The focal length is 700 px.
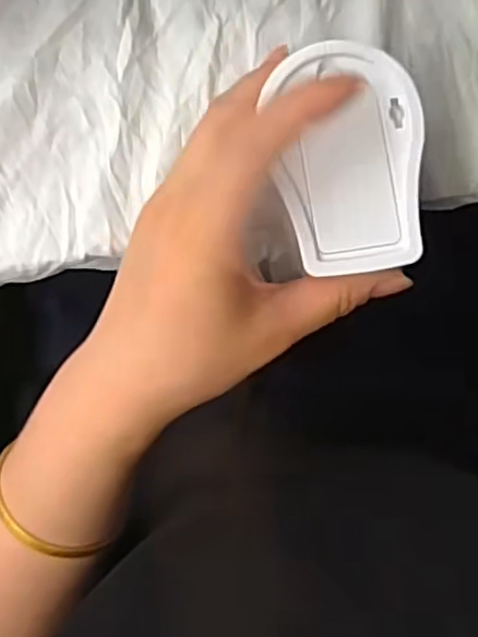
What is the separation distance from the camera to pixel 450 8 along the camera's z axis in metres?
0.33

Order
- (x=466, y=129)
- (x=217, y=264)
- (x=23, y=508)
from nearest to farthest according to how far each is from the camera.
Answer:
(x=217, y=264), (x=23, y=508), (x=466, y=129)

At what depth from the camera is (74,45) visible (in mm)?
307

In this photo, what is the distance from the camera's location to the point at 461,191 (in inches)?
13.43

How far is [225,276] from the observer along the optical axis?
25.8 centimetres

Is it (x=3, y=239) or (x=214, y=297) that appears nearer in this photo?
(x=214, y=297)

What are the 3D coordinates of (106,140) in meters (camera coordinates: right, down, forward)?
(-0.063, -0.085, 0.318)

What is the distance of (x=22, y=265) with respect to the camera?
1.076ft

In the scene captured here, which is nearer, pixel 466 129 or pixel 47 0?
pixel 47 0

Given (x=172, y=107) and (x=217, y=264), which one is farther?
(x=172, y=107)

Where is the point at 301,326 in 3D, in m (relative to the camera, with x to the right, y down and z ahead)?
(0.024, 0.002, 0.280)

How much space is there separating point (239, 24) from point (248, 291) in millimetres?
140

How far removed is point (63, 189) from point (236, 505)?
162 mm

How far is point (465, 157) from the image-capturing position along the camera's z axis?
0.34m

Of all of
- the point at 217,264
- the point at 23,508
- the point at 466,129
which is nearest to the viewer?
the point at 217,264

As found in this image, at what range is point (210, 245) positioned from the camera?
24.9cm

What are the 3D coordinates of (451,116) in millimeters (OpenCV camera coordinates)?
(102, -99, 335)

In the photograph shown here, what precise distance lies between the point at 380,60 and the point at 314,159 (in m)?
0.04

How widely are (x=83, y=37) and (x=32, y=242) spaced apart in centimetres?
10.1

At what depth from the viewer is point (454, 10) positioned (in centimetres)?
32.6

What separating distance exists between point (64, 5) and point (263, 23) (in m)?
0.10

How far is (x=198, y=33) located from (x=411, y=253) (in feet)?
0.48

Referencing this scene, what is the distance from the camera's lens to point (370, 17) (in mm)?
319
